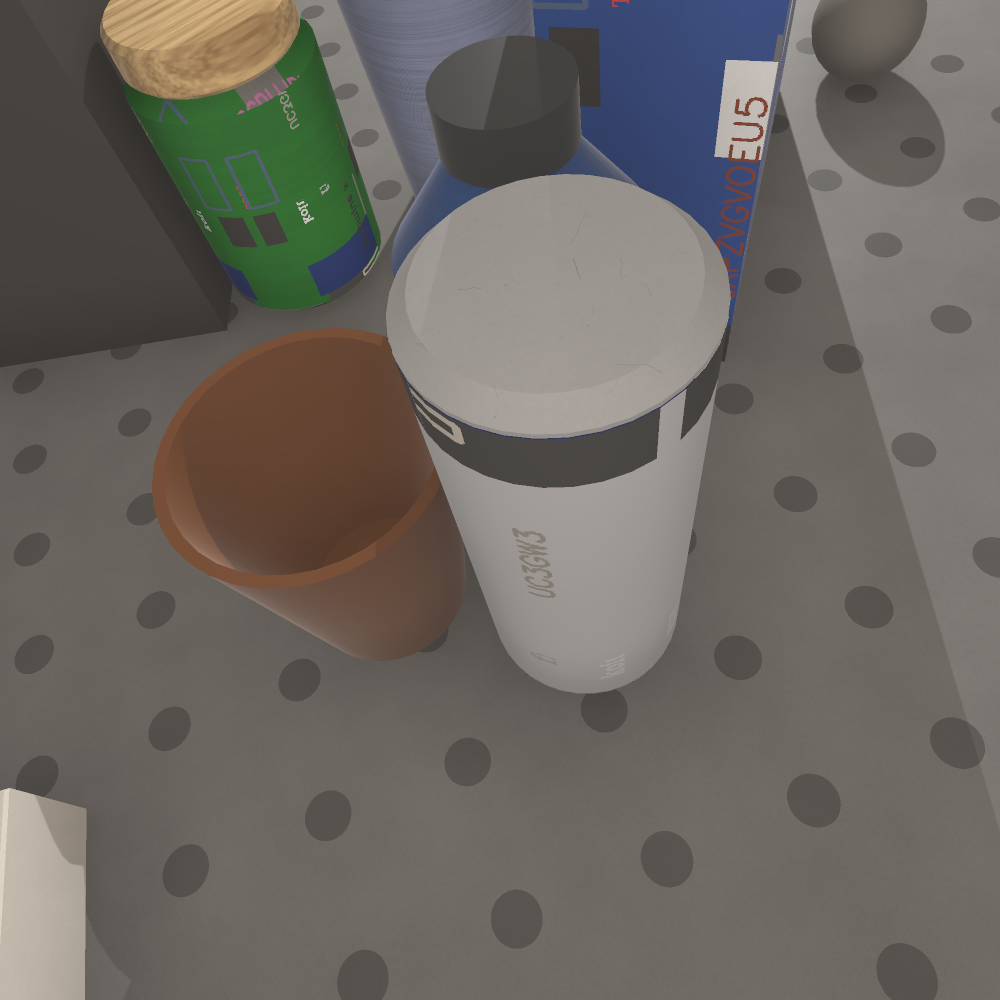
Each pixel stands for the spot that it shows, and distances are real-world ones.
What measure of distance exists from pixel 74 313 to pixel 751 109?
0.811 ft

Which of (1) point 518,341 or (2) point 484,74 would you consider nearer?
(1) point 518,341

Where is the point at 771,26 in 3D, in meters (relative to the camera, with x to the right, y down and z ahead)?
(0.060, -0.105, 0.173)

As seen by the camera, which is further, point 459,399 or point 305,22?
point 305,22

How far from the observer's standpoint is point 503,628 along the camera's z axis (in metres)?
0.199

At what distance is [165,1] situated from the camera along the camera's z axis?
9.21 inches

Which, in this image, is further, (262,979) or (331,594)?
(262,979)

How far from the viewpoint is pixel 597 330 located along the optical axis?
0.364ft

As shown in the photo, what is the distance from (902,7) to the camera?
301 millimetres

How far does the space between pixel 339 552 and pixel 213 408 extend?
0.071m

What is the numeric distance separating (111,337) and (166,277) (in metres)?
0.043

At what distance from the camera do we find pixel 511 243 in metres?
0.122

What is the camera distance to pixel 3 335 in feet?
0.993

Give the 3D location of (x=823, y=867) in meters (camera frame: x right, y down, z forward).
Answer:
(0.079, 0.090, 0.191)

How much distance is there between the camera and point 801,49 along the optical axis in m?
0.352

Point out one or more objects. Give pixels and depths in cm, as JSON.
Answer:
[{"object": "cup", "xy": [315, 493], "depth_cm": 23.3}]

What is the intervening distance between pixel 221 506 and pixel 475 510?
9.1cm

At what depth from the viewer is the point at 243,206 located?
0.856 feet
